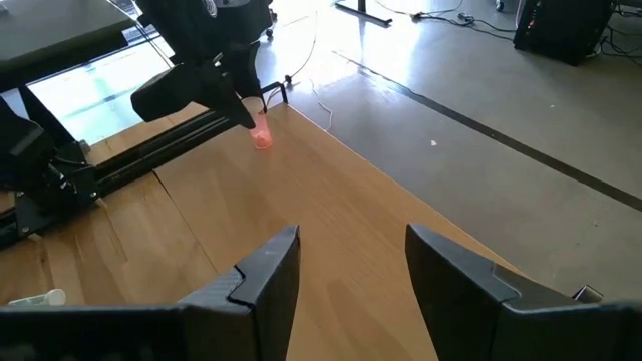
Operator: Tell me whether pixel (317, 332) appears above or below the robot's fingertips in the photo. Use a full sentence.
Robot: Pixel (317, 332) appears below the robot's fingertips in the photo.
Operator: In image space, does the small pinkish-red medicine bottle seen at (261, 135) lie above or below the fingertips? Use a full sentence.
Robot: The small pinkish-red medicine bottle seen at (261, 135) appears above the fingertips in the frame.
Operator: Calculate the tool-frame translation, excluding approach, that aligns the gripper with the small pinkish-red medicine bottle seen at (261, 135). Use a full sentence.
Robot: In the gripper's own frame, pointing the fingers straight at the small pinkish-red medicine bottle seen at (261, 135) calls for a shift of 9.4 centimeters left and 3.5 centimeters down.
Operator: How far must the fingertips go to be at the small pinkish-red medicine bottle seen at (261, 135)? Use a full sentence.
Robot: Distance from the claw tips to the small pinkish-red medicine bottle seen at (261, 135) is estimated at 32.0 centimeters.
